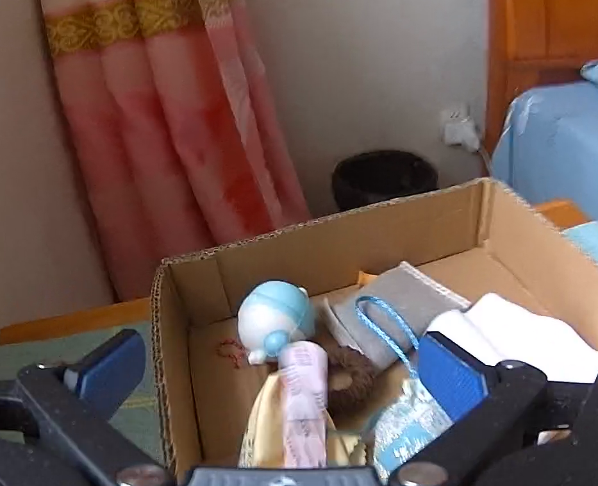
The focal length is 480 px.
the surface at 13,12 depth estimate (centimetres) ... 47.0
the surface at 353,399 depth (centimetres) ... 24.7
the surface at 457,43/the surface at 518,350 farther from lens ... surface at 457,43
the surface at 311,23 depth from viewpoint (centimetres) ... 100.5
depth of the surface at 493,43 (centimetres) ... 100.2
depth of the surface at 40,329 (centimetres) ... 34.7
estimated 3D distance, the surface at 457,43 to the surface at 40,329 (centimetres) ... 113.9
